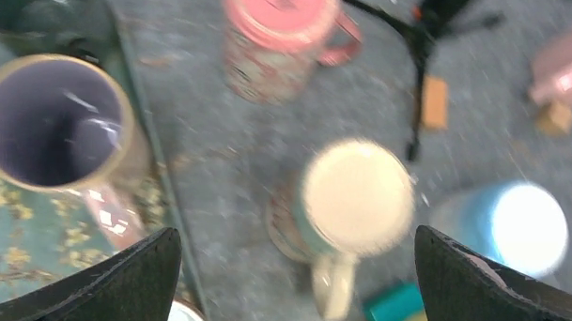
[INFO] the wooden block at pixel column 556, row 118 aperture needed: 4 cm
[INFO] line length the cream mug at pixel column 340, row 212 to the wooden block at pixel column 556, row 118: 32 cm
